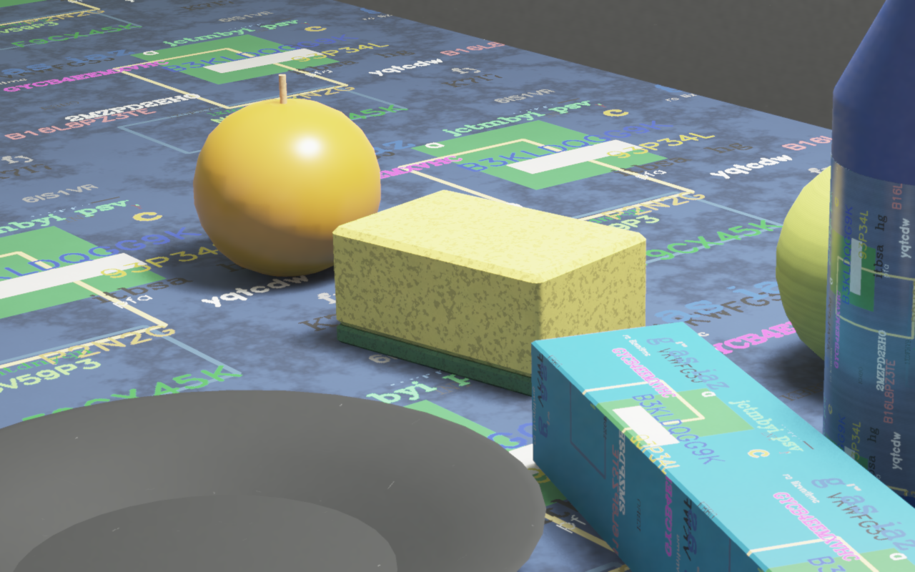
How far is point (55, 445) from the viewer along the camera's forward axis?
639mm

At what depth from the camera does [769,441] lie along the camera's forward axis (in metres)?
0.575

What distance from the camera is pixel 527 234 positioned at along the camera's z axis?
735 millimetres

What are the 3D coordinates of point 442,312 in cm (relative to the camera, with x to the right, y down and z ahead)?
(-0.5, 0.8, 72.4)

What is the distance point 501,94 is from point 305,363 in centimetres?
36.0

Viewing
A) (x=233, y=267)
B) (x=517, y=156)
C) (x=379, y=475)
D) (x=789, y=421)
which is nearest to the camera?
(x=789, y=421)

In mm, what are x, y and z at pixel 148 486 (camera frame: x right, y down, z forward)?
(-85, 55, 634)

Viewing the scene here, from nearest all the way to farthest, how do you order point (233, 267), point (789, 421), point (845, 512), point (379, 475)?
point (845, 512), point (789, 421), point (379, 475), point (233, 267)

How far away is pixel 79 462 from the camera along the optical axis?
0.636m

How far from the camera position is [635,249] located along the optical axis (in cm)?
73.0

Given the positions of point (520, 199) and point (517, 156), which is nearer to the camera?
point (520, 199)

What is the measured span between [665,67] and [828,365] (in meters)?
4.415

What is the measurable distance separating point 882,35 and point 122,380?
0.278m

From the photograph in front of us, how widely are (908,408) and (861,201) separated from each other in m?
0.054

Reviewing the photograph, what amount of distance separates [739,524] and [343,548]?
11.8 centimetres

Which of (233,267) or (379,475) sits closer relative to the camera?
(379,475)

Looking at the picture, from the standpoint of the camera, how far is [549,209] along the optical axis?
898 millimetres

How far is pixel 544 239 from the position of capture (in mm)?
730

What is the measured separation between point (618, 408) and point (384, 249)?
0.514 feet

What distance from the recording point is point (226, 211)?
799 mm

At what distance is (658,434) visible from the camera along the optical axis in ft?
1.905

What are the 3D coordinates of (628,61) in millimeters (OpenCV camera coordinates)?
(373, -489, 5043)

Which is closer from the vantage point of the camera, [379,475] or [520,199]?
[379,475]
